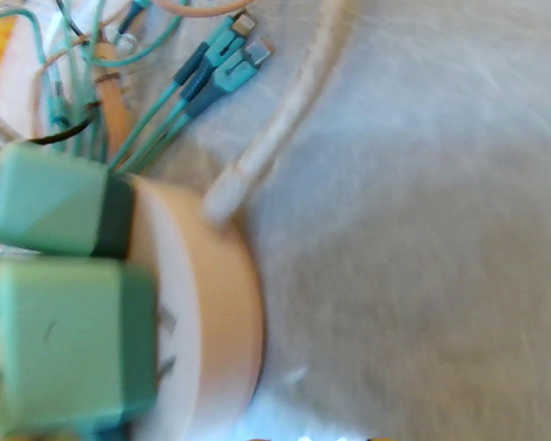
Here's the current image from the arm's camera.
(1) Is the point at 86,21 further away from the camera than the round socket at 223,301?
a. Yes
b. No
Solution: a
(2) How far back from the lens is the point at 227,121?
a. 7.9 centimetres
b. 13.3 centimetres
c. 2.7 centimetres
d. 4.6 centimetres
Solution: b
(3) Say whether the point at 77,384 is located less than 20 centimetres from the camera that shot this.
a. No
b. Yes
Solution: b
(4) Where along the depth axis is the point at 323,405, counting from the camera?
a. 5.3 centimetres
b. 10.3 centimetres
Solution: b
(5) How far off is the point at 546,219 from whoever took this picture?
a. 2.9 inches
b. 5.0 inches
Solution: a
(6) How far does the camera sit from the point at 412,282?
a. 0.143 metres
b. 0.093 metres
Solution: b
